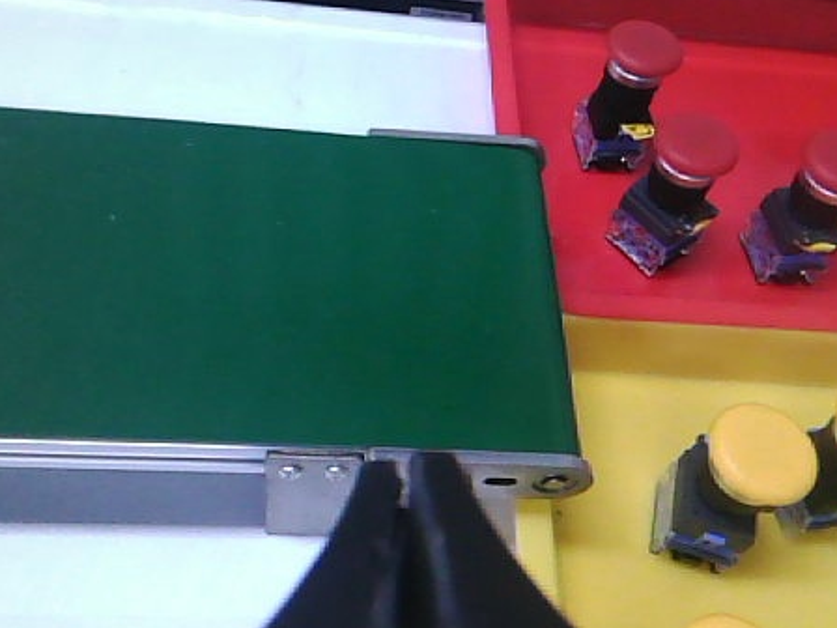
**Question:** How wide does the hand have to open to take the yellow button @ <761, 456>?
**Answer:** approx. 3.7 centimetres

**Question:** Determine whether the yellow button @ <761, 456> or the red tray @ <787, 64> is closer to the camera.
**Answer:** the yellow button

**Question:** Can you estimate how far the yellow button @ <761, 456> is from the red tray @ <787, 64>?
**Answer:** approx. 33.6 centimetres

